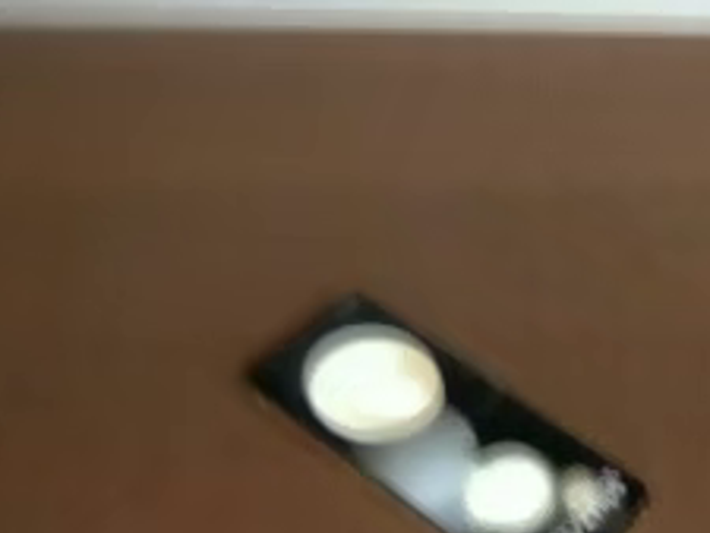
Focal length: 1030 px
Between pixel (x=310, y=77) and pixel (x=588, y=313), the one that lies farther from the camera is pixel (x=310, y=77).
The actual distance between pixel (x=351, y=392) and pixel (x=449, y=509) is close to 2.7 inches.
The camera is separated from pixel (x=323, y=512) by 15.5 inches.
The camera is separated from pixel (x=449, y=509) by 15.1 inches.
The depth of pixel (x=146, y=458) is 16.2 inches.
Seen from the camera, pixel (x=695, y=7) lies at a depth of 24.6 inches.
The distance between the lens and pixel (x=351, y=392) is 16.7 inches.
